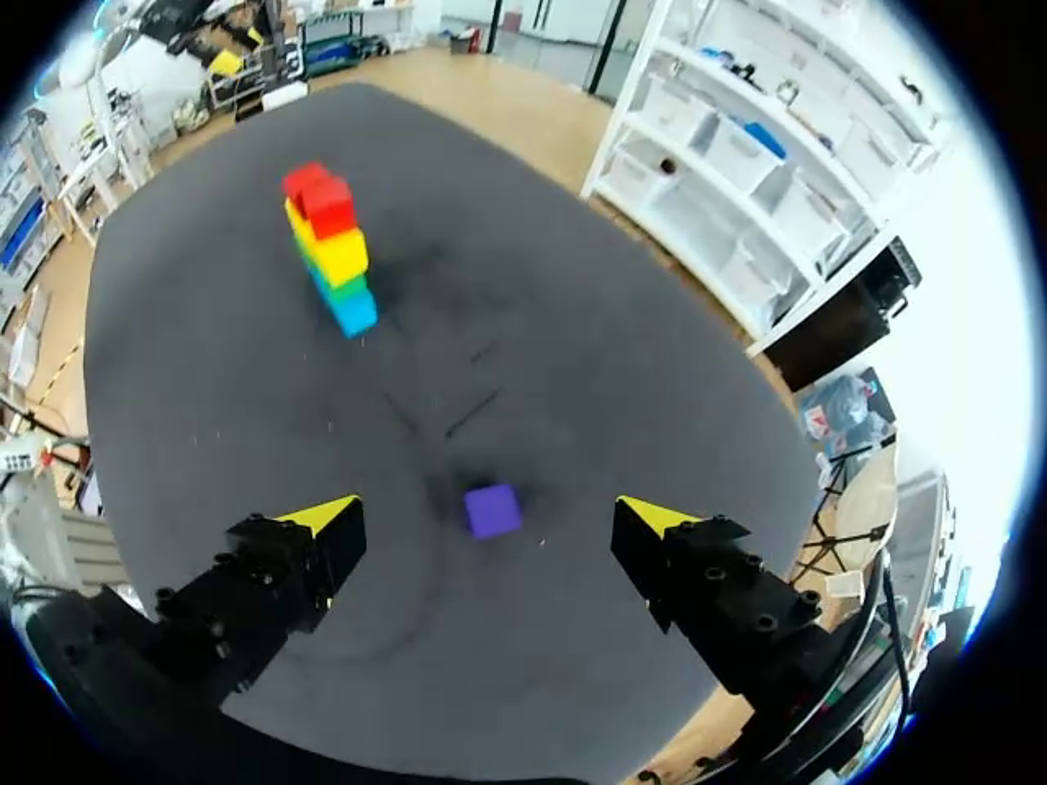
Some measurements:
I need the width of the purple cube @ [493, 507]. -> approximately 1.2 inches
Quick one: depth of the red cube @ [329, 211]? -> approximately 7.1 inches
